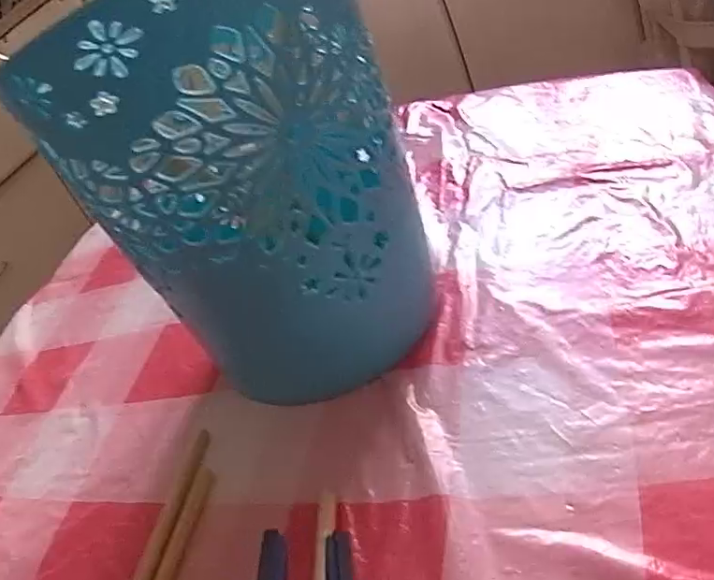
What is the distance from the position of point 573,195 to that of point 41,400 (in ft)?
1.003

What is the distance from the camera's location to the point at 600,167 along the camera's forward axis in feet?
0.918

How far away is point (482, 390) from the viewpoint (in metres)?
0.191

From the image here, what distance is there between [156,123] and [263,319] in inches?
2.98

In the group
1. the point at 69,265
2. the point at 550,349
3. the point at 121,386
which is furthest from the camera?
the point at 69,265

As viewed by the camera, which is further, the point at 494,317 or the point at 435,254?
the point at 435,254

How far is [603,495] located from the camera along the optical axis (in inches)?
5.65

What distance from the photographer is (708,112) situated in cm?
29.2

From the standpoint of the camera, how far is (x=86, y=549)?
7.47 inches

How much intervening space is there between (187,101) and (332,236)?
6.2 cm

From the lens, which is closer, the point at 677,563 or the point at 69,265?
the point at 677,563

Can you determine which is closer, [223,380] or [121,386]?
[223,380]

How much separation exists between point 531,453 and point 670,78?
0.319 meters

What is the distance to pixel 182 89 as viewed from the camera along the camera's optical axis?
137 millimetres

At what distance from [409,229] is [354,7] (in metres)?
0.081

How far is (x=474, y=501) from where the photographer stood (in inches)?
6.18

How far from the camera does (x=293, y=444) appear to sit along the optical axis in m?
0.201

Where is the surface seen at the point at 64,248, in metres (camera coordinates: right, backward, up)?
(-0.813, -1.475, 0.147)

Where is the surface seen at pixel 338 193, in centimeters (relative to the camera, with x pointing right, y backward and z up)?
(-0.5, -17.3, 2.9)

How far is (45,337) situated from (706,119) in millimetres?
441

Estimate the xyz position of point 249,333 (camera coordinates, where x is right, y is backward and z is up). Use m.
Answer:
(-0.037, -0.194, -0.014)

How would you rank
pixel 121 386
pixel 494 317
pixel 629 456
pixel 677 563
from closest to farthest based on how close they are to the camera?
pixel 677 563 < pixel 629 456 < pixel 494 317 < pixel 121 386

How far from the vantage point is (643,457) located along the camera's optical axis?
14.8 centimetres
